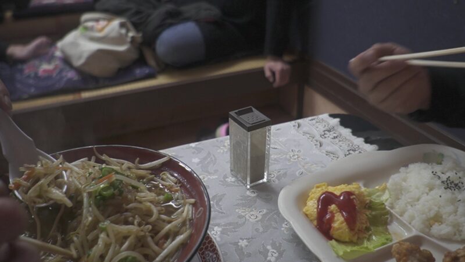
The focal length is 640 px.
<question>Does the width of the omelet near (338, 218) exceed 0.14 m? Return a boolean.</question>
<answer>false</answer>
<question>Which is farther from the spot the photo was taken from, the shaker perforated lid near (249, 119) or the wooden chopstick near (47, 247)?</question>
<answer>the shaker perforated lid</answer>
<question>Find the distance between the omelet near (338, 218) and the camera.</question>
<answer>0.658 m</answer>
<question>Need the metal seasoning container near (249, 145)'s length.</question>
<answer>0.091 m</answer>
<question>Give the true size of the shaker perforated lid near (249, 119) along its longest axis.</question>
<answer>0.048 m</answer>
